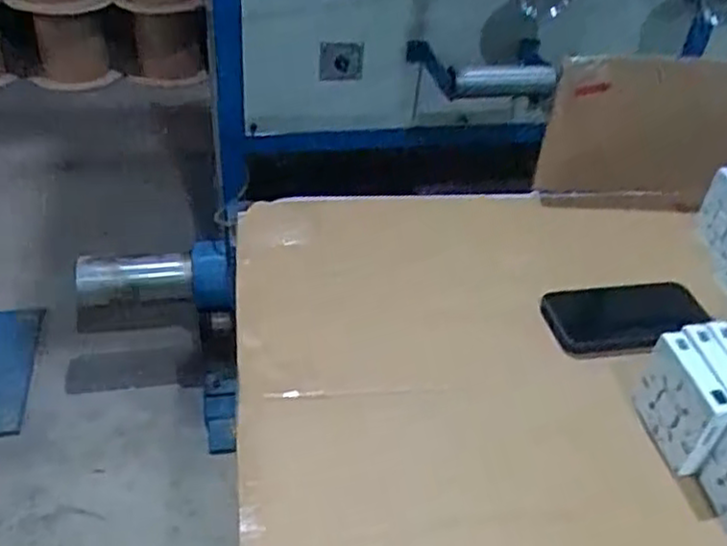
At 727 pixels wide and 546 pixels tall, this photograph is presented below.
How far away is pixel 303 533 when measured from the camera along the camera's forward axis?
556 millimetres

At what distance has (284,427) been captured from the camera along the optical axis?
2.077ft

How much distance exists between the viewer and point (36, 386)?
160.8 cm

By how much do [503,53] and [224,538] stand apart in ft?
3.914

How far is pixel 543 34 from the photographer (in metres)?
1.579

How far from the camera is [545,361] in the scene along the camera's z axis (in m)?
0.724

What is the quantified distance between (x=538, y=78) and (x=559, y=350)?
2.626 feet

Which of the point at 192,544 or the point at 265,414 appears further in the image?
the point at 192,544

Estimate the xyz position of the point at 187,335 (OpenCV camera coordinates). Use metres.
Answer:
(-0.413, 0.148, 1.689)

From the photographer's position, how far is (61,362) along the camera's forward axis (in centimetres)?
166.8

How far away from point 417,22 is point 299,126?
1.165 feet

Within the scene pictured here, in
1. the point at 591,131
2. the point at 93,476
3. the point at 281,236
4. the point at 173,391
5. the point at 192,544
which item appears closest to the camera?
the point at 281,236

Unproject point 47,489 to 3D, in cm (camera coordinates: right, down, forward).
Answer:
(-61.4, 42.1, 138.9)

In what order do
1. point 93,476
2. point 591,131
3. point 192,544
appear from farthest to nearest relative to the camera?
point 93,476 → point 192,544 → point 591,131

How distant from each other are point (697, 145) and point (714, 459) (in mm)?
755

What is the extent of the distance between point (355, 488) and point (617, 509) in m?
0.219

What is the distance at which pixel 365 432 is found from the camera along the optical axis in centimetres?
64.5

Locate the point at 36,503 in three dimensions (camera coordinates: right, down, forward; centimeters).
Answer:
(-62.7, 44.0, 136.6)

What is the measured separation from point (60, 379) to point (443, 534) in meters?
1.293

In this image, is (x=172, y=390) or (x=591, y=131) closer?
(x=591, y=131)

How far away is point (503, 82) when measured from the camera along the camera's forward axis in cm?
134.2

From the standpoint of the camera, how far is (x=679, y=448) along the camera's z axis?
623mm

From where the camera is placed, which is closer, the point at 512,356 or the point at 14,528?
the point at 512,356
